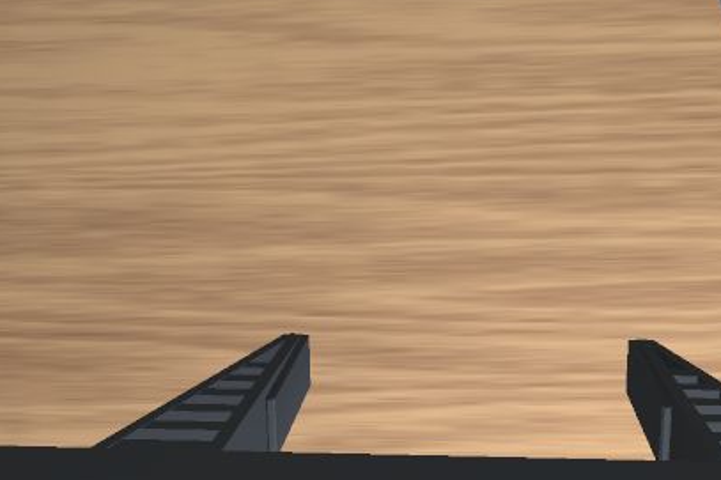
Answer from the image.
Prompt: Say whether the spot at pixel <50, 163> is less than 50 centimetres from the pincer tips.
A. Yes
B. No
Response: A

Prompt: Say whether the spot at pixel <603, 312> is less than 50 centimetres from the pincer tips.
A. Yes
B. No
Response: A

